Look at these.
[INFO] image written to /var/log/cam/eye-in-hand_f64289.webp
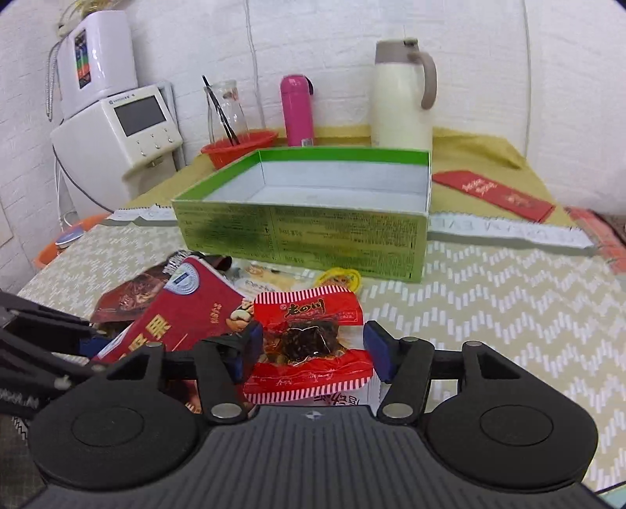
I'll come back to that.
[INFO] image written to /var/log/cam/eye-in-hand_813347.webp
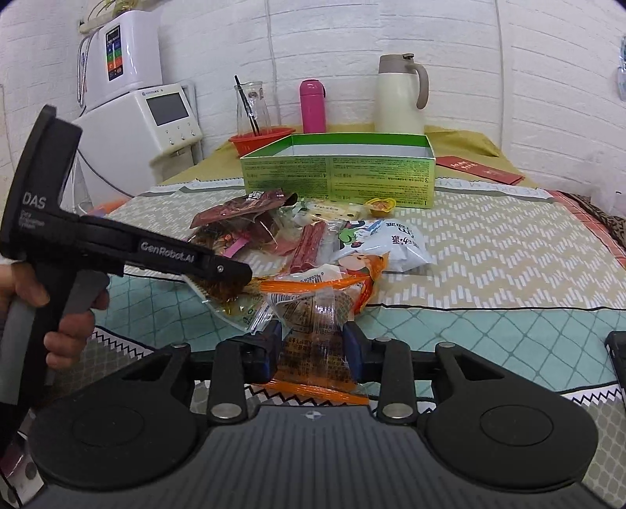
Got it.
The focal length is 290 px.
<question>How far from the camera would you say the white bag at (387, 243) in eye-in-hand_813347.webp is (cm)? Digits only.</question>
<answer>24.9</answer>
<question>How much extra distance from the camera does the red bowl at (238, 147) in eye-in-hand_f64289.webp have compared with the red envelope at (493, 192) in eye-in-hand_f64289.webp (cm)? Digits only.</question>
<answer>16.9</answer>
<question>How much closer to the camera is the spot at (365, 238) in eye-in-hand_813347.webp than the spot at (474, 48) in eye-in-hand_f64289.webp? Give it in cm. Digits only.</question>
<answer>18.8</answer>
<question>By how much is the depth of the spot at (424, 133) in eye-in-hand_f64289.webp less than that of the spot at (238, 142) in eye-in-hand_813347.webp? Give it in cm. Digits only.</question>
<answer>19.9</answer>
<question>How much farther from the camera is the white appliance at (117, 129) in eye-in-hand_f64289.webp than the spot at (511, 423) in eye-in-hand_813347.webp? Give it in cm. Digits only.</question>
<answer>52.7</answer>
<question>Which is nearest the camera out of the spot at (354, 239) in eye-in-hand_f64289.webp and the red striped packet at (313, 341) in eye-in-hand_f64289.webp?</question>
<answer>red striped packet at (313, 341) in eye-in-hand_f64289.webp</answer>
